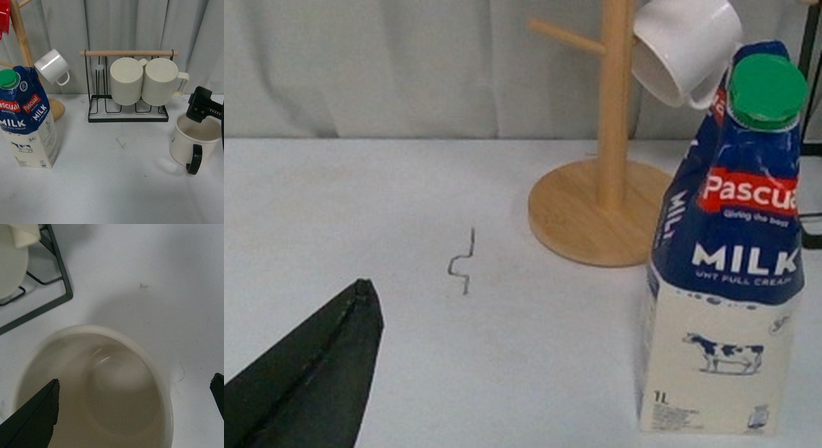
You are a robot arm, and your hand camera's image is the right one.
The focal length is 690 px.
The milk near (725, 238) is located 19.8 cm from the end effector's fingertips.
